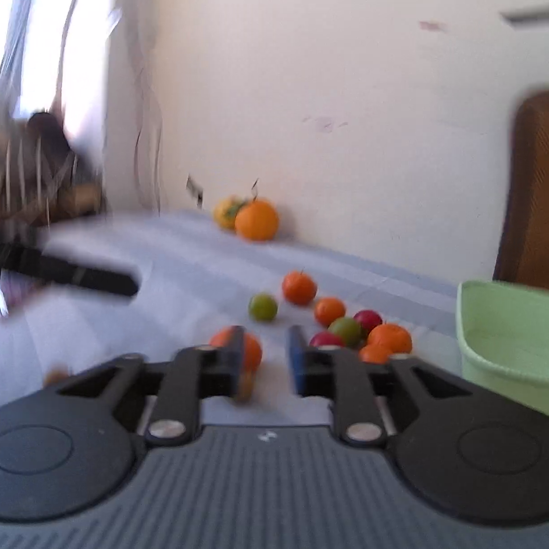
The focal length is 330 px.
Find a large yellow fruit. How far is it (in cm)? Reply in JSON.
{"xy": [226, 210], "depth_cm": 63.0}
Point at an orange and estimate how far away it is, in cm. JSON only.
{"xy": [390, 335], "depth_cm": 24.9}
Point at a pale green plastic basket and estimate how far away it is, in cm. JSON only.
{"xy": [509, 352], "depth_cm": 25.4}
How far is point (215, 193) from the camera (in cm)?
77.7
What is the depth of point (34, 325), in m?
0.281
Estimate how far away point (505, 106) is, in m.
0.348
